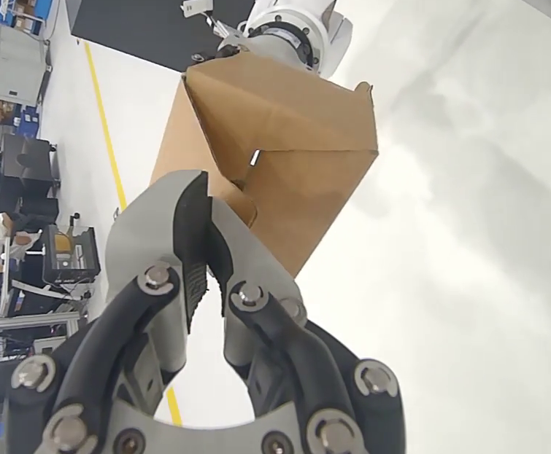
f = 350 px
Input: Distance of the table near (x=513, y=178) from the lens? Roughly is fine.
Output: Around 40 cm.
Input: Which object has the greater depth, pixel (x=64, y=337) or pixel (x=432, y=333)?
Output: Pixel (x=64, y=337).
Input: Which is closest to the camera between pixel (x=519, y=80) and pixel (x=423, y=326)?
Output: Pixel (x=519, y=80).
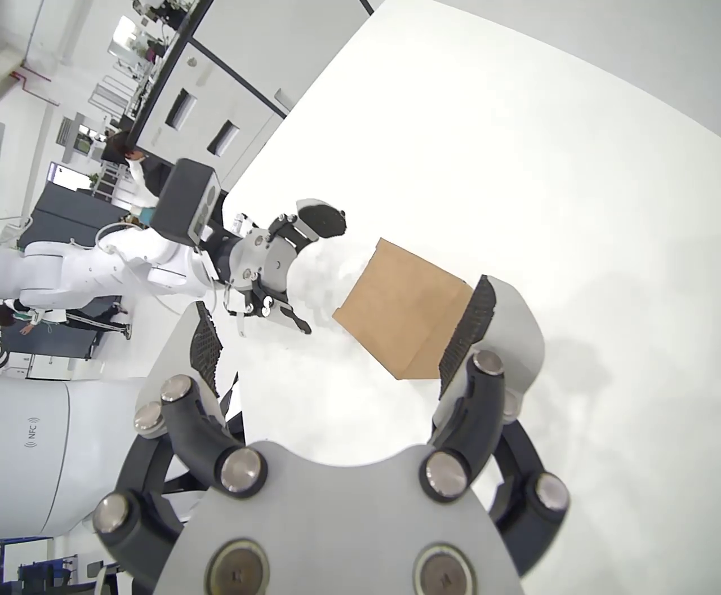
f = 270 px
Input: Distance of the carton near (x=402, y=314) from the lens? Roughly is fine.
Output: Around 20 cm.
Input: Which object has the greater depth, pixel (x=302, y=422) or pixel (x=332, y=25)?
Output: Pixel (x=332, y=25).
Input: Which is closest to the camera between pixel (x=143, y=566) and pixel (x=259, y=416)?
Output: Pixel (x=143, y=566).
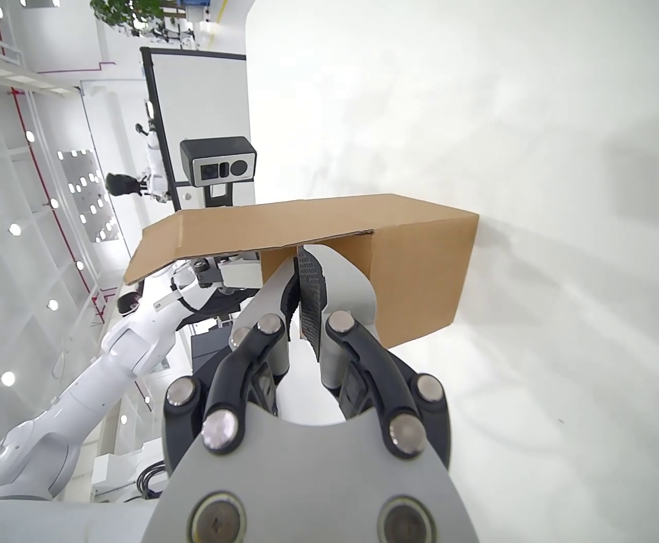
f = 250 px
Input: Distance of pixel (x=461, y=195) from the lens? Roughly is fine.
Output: Around 15 cm.
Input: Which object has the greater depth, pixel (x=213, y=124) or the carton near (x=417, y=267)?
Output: Pixel (x=213, y=124).
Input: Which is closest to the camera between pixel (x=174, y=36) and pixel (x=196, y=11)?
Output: Pixel (x=196, y=11).
